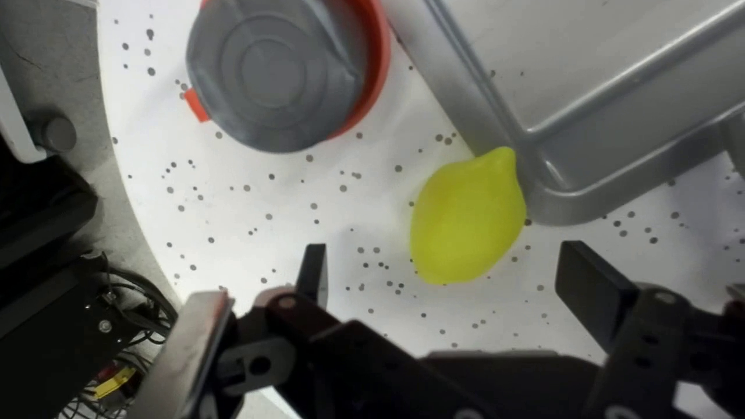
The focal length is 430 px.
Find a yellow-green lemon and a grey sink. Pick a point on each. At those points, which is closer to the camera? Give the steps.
Yellow-green lemon: at (469, 218), depth ≈ 15.0 cm
Grey sink: at (606, 145), depth ≈ 17.2 cm
Comparison: 15.0 < 17.2
Closer: yellow-green lemon
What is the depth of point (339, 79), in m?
0.107
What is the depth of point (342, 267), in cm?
20.5
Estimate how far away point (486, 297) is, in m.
0.203
